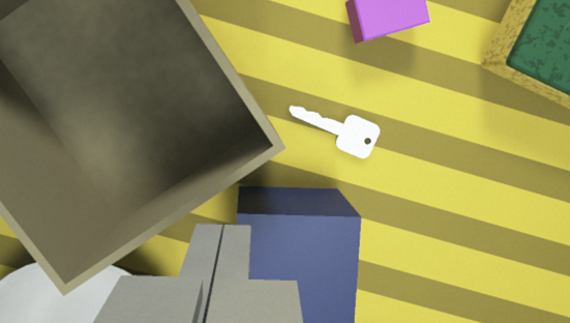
How far away does the block at <315, 258> sit from the point where this was shot? around 19.5 centimeters
Which of the two, the spot at pixel <58, 250> or the spot at pixel <26, 96>, is further from the camera? the spot at pixel <26, 96>
Camera distance of the bin at <65, 75>? around 21.5 centimeters
